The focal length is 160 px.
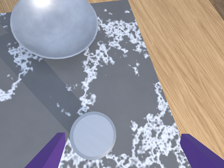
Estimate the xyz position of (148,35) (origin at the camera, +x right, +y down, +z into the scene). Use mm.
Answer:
(92, -121, 392)

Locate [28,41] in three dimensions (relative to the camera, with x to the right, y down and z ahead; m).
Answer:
(-0.166, -0.084, 0.310)

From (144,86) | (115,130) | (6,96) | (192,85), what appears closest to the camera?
(115,130)

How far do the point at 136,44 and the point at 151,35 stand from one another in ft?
0.168

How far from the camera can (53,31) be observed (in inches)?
13.54

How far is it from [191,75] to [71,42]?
294 millimetres

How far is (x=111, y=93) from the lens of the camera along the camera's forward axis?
0.332 metres

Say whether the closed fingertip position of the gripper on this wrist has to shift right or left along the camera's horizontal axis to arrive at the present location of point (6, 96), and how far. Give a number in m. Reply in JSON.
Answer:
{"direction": "left", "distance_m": 0.206}

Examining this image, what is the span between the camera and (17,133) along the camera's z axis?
28.0 cm

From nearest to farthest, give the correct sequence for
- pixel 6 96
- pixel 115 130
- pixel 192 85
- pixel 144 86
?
pixel 115 130
pixel 6 96
pixel 144 86
pixel 192 85

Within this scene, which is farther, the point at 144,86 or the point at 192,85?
the point at 192,85

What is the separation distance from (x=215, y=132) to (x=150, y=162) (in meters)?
0.170

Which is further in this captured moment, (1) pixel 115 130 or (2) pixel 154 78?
(2) pixel 154 78

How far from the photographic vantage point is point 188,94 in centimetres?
36.5

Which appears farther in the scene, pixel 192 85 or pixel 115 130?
pixel 192 85

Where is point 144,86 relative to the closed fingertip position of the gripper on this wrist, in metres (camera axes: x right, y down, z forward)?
(0.066, -0.028, 0.256)

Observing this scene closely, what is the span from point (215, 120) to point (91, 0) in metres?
0.411

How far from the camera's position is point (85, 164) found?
28.5 cm

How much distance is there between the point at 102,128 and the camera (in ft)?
0.586

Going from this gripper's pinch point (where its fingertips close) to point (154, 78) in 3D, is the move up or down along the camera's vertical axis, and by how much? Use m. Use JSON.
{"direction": "up", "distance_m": 0.046}

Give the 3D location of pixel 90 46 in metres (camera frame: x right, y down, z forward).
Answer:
(-0.048, -0.084, 0.354)

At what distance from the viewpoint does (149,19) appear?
1.337ft

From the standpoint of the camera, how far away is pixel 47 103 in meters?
0.303

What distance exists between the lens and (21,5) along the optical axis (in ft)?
1.024

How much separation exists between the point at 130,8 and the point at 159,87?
0.716ft

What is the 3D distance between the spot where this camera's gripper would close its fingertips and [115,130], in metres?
0.091

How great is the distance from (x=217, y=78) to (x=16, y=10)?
18.80 inches
